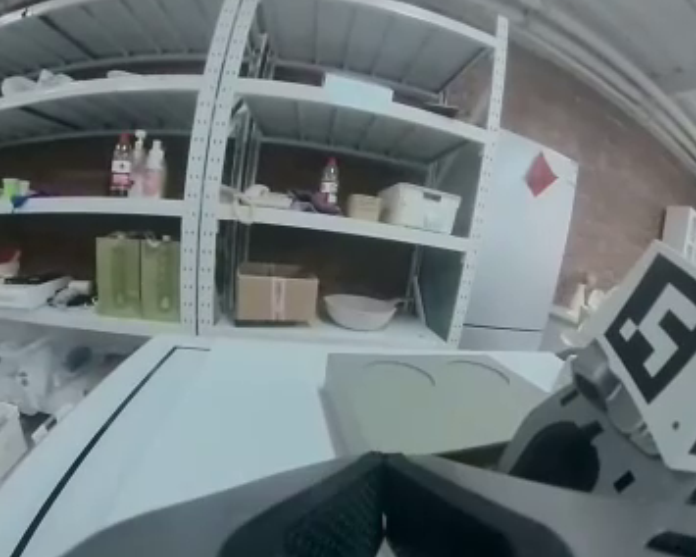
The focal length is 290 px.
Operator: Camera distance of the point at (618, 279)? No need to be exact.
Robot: It's roughly 206 centimeters from the lens.
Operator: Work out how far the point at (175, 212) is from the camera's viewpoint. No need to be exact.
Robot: About 91 centimeters.
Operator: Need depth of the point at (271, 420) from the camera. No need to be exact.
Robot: 28 centimeters, roughly.
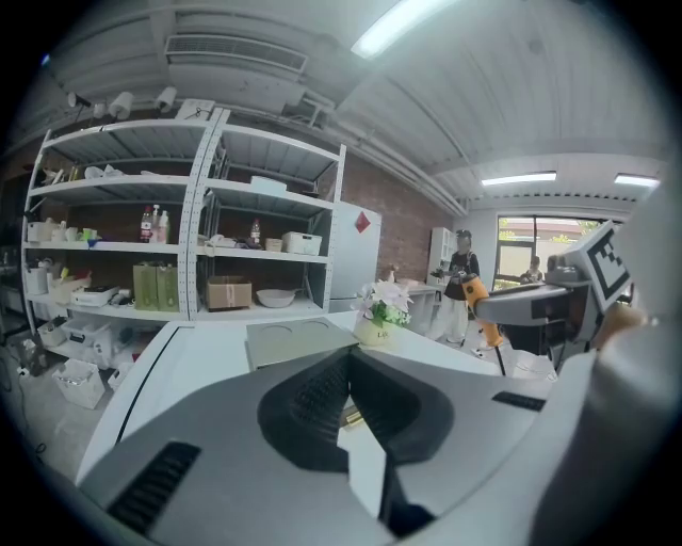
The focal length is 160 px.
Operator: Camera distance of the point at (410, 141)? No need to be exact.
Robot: It's roughly 194 centimeters from the lens.
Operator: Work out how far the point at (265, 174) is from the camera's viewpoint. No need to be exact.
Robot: About 142 centimeters.
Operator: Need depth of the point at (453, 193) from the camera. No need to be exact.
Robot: 327 centimeters, roughly.
